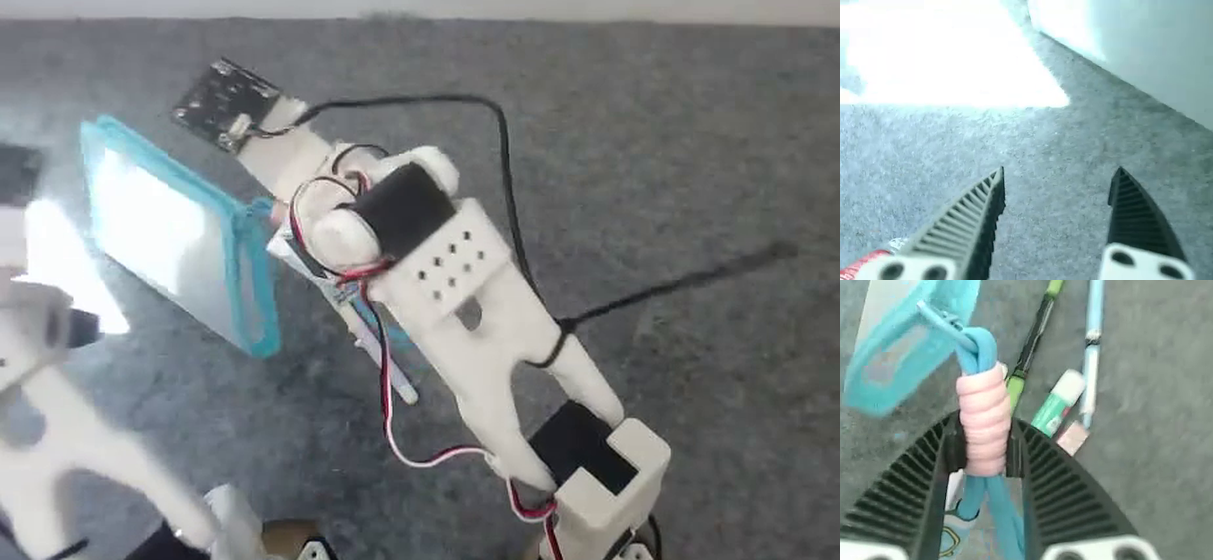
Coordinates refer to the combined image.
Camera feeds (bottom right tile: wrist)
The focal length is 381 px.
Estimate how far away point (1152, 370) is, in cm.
32.0
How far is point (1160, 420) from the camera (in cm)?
31.6
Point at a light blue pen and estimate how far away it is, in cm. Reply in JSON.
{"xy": [1094, 332], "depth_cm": 31.1}
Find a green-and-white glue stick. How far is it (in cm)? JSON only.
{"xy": [1054, 404], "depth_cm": 29.0}
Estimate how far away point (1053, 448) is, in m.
0.11
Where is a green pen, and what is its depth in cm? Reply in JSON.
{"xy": [1037, 336], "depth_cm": 30.4}
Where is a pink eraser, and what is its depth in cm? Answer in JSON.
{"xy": [1071, 437], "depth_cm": 29.0}
